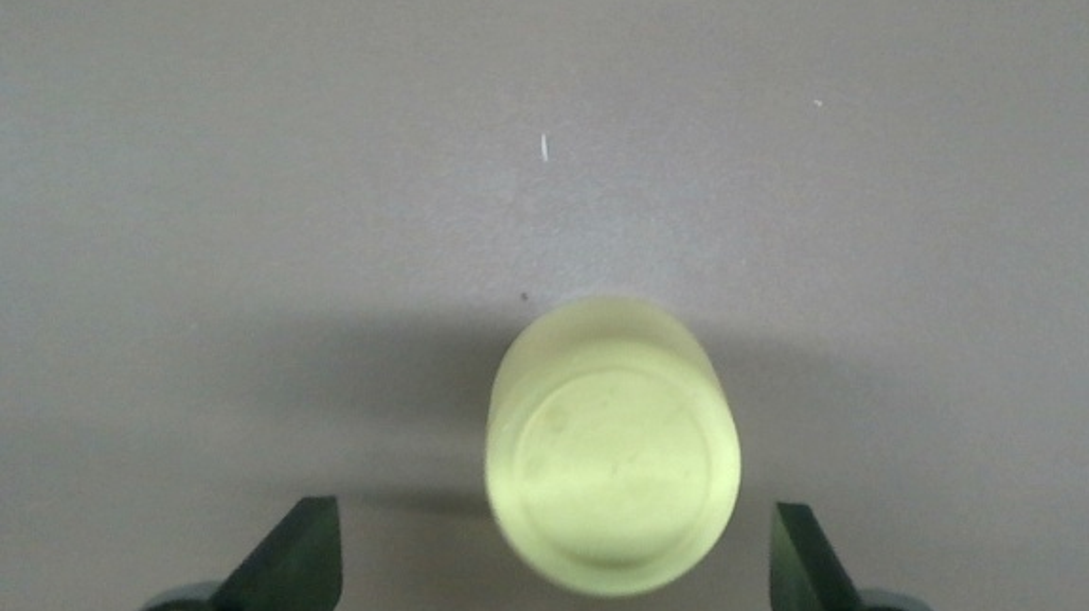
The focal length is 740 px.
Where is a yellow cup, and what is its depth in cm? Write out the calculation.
Position in the image: (610, 447)
Edges: (485, 447), (739, 447)
Size in the image = 739 - 485 = 254 px
True size ≈ 5.6 cm
Depth = focal length × true size / size in the image = 740 × 5.6 / 254 = 16.3 cm
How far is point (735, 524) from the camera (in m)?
0.242
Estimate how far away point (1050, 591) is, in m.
0.244
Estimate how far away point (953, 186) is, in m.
0.252
